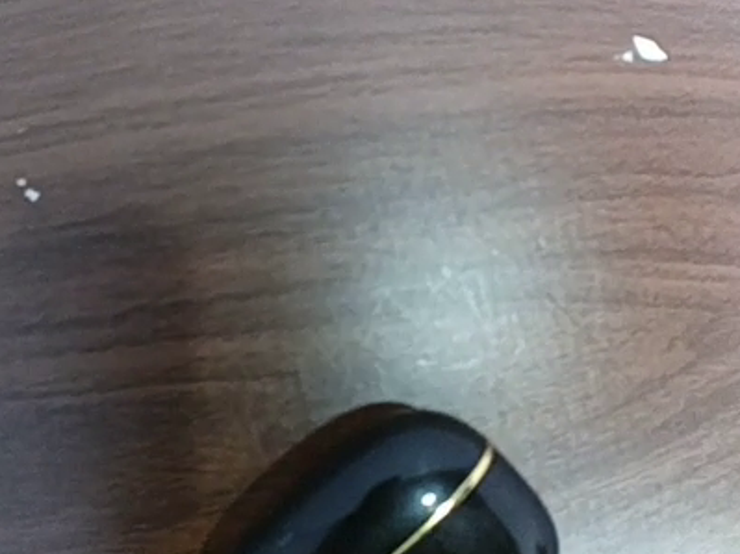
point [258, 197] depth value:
11 cm
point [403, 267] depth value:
11 cm
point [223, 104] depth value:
11 cm
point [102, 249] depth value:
10 cm
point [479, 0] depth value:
12 cm
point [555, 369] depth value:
11 cm
